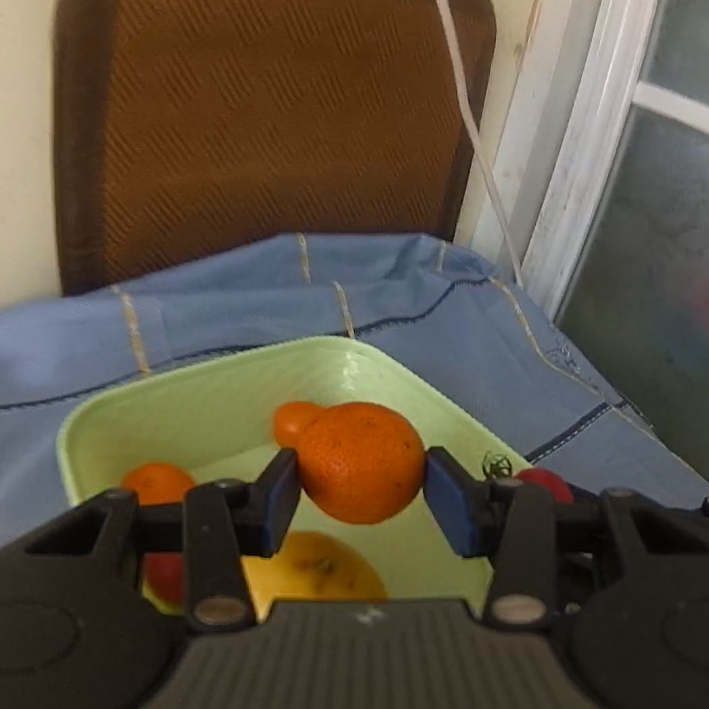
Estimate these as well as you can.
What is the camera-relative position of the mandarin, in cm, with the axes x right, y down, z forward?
(-0.2, 3.3, 13.6)
